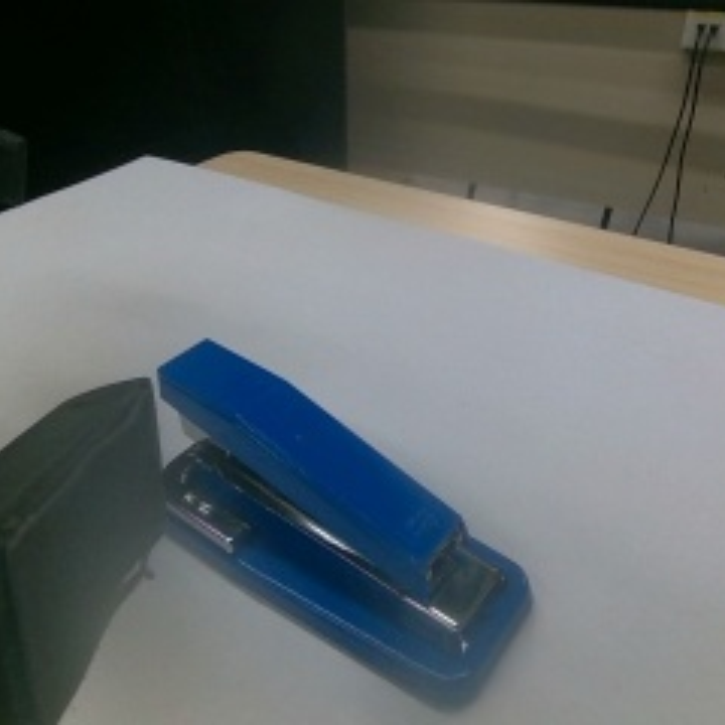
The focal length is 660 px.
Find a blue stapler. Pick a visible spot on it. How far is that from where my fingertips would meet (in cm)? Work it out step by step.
Where the fingertips would meet: at (443, 400), depth ≈ 11.2 cm
Blue stapler: at (306, 518), depth ≈ 20.5 cm
Ahead = object depth - fingertip depth = 20.5 - 11.2 = 9.3 cm
Right of the fingertips ≈ -3.5 cm
Down from the fingertips ≈ 4.2 cm
Distance = sqrt(ahead^2 + right^2 + down^2) = sqrt(9.3^2 + (-3.5)^2 + 4.2^2) = 10.8 cm
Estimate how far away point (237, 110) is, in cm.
96.7
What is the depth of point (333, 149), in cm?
123.3
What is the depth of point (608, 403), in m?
0.281
